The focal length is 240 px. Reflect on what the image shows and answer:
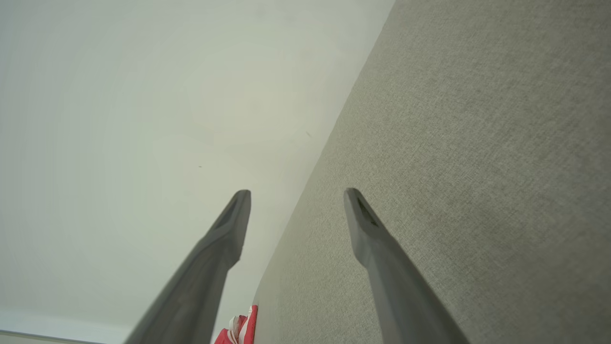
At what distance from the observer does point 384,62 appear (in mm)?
304

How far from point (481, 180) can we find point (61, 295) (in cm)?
143.4

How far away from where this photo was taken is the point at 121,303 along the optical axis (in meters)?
0.96

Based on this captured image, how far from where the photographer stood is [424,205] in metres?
0.18

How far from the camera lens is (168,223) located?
740 millimetres

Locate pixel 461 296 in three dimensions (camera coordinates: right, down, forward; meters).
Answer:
(0.094, 0.065, 0.138)

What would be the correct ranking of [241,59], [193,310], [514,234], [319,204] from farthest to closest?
[241,59]
[319,204]
[514,234]
[193,310]

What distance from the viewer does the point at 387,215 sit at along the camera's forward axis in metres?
0.21

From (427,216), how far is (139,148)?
693 millimetres

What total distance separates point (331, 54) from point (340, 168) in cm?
31.3

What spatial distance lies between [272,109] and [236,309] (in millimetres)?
892

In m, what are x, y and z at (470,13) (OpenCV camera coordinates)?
(0.134, -0.145, 0.182)

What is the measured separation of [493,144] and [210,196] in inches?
26.84

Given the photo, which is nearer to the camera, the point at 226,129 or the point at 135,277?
the point at 226,129

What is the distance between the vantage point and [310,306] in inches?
12.13

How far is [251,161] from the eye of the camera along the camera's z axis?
63.3 cm

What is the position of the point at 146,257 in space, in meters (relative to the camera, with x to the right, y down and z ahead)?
(-0.581, 0.241, 0.819)

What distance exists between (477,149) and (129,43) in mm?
644

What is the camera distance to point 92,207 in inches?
27.04

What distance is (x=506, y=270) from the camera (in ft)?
0.39

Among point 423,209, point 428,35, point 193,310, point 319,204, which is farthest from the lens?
point 319,204

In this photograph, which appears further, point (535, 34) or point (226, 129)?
point (226, 129)

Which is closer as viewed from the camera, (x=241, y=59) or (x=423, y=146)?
(x=423, y=146)
